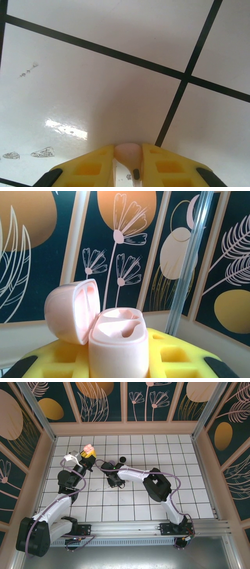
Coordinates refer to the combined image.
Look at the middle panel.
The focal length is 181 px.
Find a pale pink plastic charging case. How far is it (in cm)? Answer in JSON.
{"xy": [119, 348], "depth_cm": 5.4}
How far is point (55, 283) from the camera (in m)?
0.54
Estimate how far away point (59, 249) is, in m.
0.53
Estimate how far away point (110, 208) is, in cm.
59.1
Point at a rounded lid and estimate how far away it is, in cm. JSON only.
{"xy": [71, 310], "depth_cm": 6.1}
